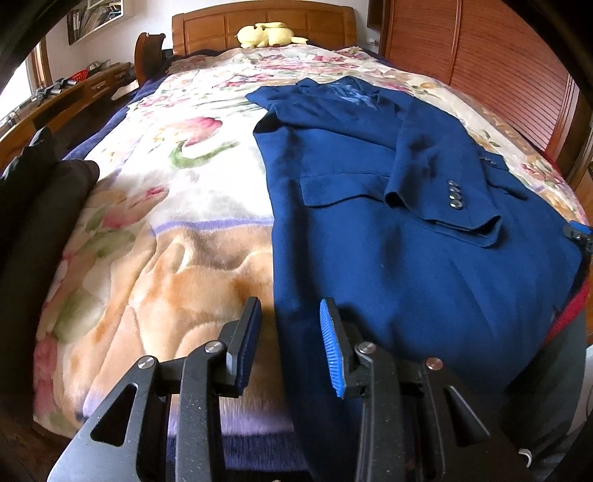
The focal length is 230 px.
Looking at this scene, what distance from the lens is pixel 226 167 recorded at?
0.238 metres

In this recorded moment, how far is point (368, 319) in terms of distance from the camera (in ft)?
0.377

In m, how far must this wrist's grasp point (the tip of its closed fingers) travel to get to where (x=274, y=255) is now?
0.035

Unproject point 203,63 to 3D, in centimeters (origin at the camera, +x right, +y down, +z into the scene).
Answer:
(-51.2, -106.8, 91.8)

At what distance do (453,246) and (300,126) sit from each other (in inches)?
9.34

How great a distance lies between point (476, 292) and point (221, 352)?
0.540 feet

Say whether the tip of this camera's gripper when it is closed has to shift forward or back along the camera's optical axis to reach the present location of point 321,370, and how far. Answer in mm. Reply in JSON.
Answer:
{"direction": "back", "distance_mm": 32}

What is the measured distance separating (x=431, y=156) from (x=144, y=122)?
0.571 m

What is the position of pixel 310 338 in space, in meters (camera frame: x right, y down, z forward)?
(0.009, 0.045, 0.109)

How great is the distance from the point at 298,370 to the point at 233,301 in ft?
0.160

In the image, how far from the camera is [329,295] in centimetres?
12.7

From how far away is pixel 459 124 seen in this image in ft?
1.136

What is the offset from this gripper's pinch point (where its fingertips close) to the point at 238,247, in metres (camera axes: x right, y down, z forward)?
(-0.038, -0.036, 0.032)

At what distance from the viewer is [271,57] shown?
92.9cm

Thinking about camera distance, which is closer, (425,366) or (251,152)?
(425,366)

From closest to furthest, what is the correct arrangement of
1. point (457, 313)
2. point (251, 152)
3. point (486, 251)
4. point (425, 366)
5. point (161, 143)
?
point (425, 366), point (457, 313), point (486, 251), point (251, 152), point (161, 143)

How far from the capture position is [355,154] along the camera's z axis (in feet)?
0.776

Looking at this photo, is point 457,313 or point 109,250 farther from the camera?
point 109,250

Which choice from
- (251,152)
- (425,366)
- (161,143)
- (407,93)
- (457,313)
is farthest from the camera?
(407,93)

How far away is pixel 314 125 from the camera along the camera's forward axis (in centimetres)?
27.4

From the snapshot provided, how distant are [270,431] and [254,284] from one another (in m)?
0.082

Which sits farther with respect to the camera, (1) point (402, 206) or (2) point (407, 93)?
(2) point (407, 93)

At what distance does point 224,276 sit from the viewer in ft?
0.427

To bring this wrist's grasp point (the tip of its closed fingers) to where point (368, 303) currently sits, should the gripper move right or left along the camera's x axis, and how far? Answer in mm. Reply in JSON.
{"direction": "right", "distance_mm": 43}

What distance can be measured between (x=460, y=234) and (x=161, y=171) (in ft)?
1.095

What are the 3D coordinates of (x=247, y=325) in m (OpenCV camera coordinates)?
(-0.018, 0.031, 0.089)

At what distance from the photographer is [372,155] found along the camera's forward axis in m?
0.238
